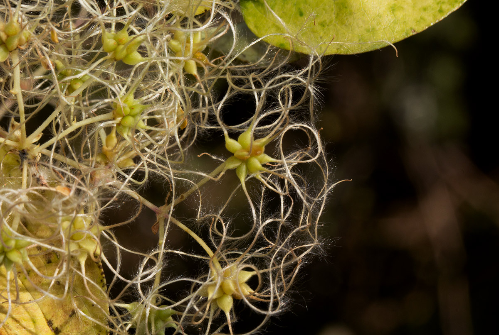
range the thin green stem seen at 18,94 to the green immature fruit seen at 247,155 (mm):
39
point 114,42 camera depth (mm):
115
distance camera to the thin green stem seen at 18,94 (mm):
110
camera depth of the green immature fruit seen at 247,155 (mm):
119
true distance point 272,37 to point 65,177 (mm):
45
